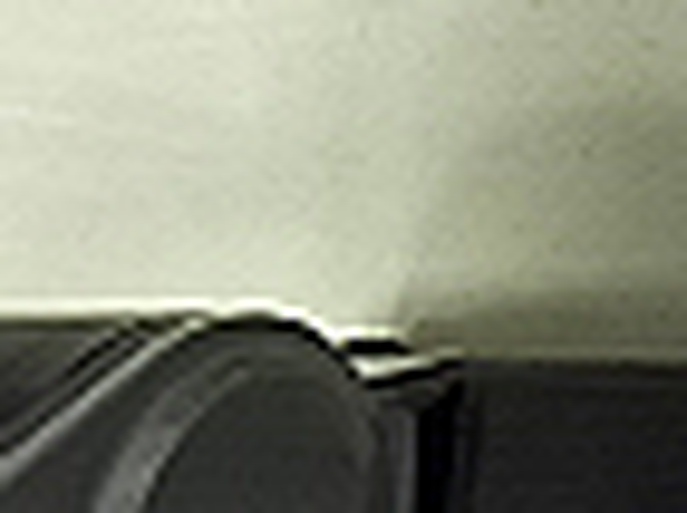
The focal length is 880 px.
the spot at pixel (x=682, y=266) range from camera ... 741 millimeters.
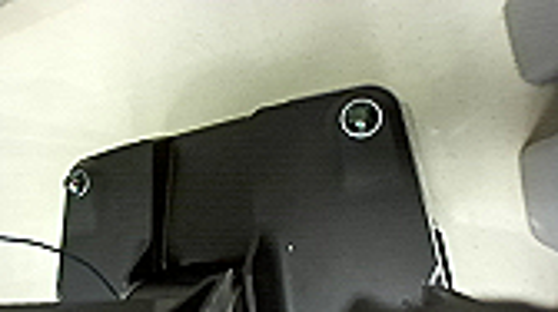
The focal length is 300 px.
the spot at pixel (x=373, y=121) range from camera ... 394 millimeters.
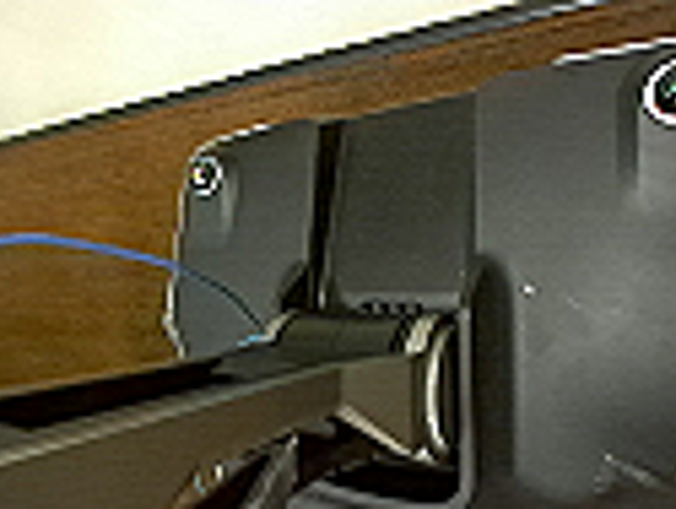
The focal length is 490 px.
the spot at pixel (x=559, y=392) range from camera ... 394 millimeters.
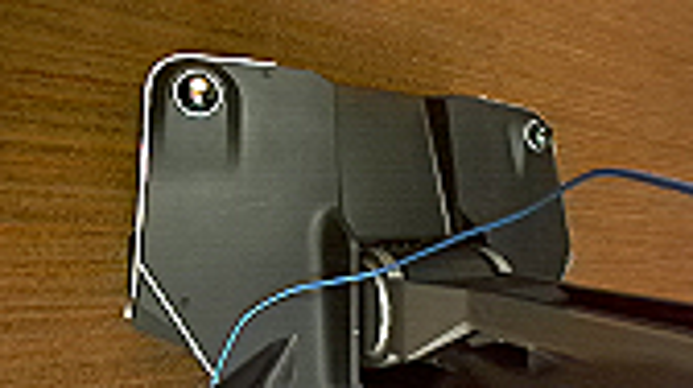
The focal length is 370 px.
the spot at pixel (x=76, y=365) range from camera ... 467 millimeters.
